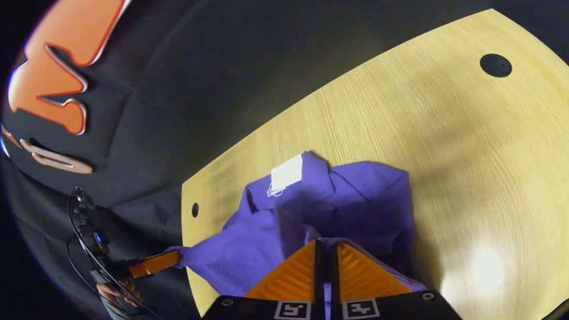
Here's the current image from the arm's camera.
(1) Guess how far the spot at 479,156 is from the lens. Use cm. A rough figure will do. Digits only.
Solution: 19
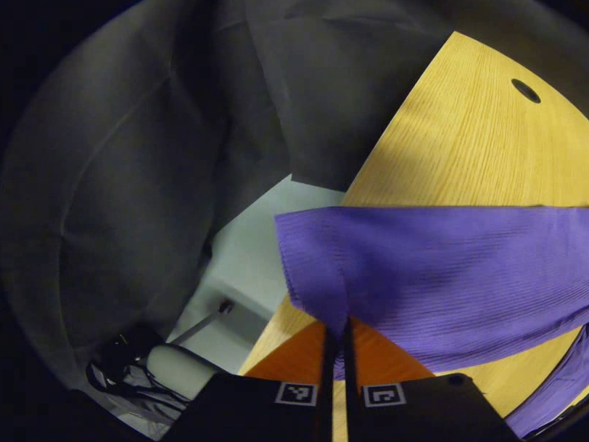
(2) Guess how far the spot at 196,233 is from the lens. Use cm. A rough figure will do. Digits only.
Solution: 61
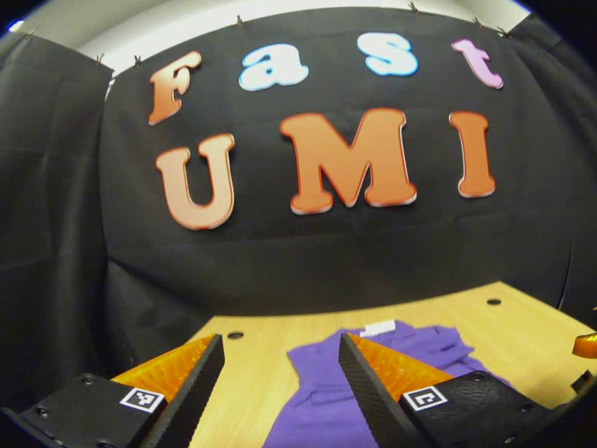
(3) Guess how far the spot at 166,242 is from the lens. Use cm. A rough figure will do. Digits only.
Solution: 81
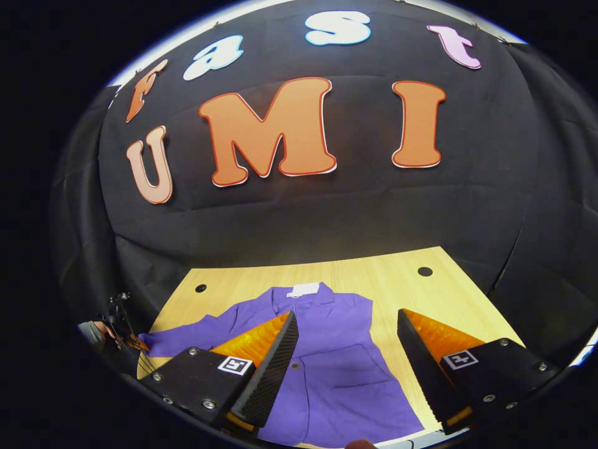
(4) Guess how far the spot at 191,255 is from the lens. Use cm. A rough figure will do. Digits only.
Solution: 75
